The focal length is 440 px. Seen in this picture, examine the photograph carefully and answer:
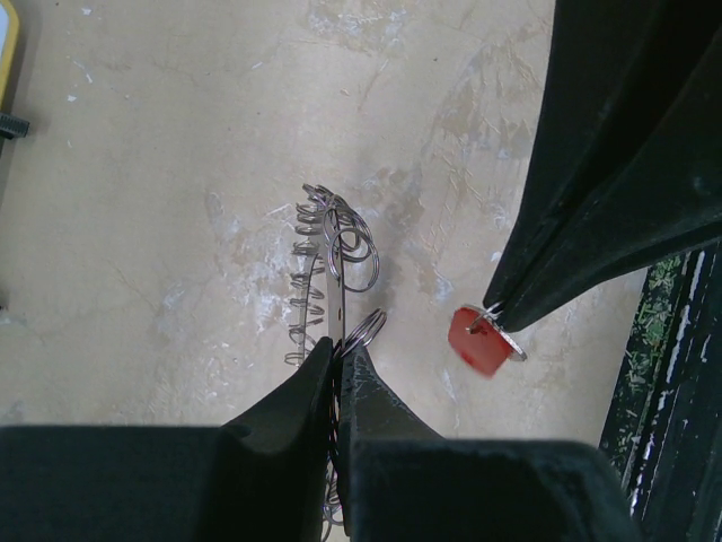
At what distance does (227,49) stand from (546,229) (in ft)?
1.090

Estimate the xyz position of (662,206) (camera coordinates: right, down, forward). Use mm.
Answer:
(50, -12, 73)

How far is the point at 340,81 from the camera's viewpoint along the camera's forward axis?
335 millimetres

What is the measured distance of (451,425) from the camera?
1.084ft

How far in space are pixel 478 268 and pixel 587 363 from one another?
106mm

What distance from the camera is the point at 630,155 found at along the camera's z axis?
0.078m

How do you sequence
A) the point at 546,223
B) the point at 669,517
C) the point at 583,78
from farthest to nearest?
the point at 669,517 > the point at 546,223 > the point at 583,78

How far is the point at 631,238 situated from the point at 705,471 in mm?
335

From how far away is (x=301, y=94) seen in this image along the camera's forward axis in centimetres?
33.8

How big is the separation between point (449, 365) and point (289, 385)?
249 mm

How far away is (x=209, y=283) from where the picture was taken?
0.346 metres

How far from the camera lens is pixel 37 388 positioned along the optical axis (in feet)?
1.180

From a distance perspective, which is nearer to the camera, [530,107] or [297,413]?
[297,413]

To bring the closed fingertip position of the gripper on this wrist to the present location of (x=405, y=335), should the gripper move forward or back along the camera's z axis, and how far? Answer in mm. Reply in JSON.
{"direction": "forward", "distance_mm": 185}

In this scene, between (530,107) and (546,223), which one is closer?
(546,223)

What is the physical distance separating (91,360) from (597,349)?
0.396m

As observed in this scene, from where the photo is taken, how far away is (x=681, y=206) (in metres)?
0.071

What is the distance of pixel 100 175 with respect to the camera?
0.353 metres

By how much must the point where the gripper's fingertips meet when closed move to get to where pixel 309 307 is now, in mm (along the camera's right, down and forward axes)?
(-36, 0, 191)

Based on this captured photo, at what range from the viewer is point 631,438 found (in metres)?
0.324

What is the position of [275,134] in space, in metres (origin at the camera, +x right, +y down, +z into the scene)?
(-0.071, -0.109, 0.340)

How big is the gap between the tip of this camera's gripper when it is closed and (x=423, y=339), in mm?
192

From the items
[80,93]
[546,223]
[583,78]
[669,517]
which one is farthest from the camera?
[80,93]

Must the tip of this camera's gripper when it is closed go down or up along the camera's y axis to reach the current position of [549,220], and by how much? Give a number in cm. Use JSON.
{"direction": "up", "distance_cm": 3.7}

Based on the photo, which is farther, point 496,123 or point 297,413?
point 496,123

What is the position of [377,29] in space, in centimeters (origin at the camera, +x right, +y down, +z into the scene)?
(0.8, -18.7, 33.2)

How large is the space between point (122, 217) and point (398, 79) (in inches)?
9.63
